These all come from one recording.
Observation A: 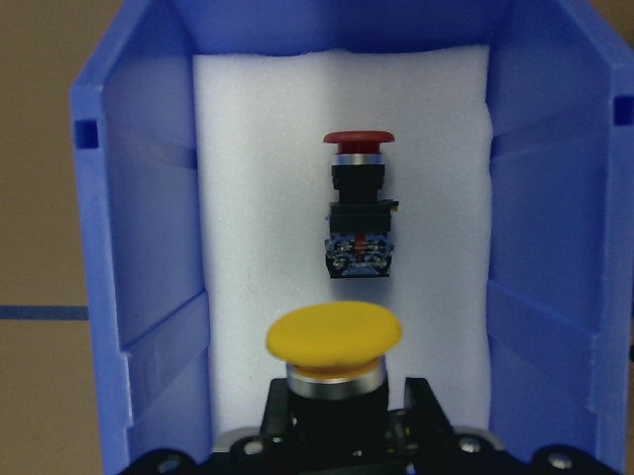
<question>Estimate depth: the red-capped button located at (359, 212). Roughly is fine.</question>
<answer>About 24 centimetres from the camera.</answer>
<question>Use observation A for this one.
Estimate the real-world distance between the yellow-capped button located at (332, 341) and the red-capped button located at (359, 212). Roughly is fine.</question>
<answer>Somewhere around 11 centimetres.</answer>
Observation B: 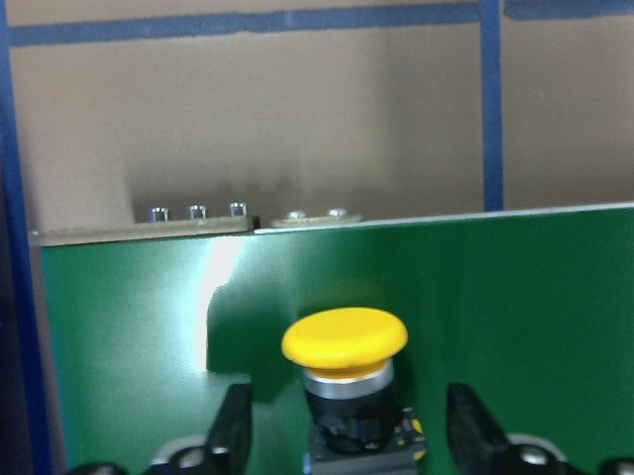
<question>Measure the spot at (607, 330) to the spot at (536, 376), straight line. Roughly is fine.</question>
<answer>~3 centimetres</answer>
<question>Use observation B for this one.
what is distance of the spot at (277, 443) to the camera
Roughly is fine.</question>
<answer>The spot at (277, 443) sits about 18 centimetres away.</answer>
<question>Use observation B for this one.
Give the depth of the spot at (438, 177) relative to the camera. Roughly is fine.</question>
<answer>Looks like 23 centimetres.</answer>
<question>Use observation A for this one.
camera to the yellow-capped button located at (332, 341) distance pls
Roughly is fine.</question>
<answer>I'd estimate 14 centimetres.</answer>
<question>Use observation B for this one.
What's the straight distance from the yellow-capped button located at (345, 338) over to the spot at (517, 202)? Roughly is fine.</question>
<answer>It's about 13 centimetres.</answer>
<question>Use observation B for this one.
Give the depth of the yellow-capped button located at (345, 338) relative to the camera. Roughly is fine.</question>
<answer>I'd estimate 15 centimetres.</answer>
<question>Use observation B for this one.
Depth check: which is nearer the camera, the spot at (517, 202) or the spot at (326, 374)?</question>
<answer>Pretty sure it's the spot at (326, 374).</answer>
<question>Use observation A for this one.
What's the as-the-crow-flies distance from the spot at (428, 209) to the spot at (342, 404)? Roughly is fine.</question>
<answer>Just about 16 centimetres.</answer>
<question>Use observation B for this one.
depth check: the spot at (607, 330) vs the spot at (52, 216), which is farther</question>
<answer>The spot at (52, 216) sits farther back.</answer>
